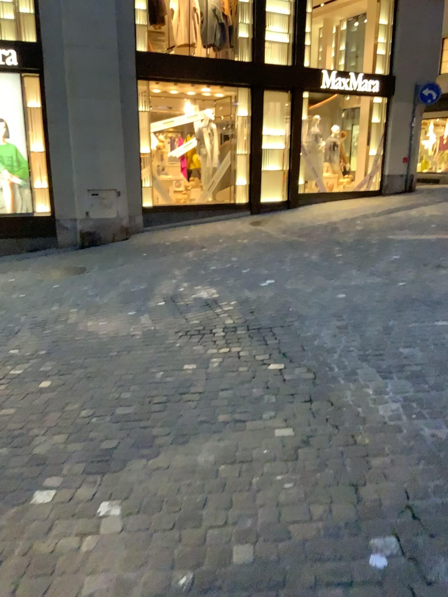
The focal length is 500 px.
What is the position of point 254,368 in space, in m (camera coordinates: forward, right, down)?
(3.41, 0.21, 0.53)

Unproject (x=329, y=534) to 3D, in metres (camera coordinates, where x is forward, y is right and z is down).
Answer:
(1.79, 0.38, 0.87)

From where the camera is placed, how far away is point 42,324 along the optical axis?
16.3ft

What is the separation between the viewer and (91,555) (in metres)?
1.77

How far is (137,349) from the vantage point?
4.01m

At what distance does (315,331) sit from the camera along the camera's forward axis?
4074mm

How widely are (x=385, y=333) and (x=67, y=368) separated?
2.43m

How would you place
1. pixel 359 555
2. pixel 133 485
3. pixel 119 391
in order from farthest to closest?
pixel 119 391 → pixel 133 485 → pixel 359 555

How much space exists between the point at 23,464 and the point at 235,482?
1.05m

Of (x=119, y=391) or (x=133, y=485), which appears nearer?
(x=133, y=485)

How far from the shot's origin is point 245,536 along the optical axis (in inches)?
71.1

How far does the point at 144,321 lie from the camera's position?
15.6 feet

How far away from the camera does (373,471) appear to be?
7.06 feet

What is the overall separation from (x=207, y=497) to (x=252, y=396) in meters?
0.97

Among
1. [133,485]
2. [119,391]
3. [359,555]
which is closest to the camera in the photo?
[359,555]

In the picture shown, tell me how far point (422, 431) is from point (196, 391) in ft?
4.35

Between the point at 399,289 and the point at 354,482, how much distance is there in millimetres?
3260

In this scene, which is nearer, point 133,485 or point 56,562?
point 56,562

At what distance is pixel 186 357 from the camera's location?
12.3 feet

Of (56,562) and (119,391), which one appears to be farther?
(119,391)

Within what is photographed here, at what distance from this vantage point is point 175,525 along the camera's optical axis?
190cm

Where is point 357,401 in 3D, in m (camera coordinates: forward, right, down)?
(2.81, 0.76, 0.62)

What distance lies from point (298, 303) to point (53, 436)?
287 cm
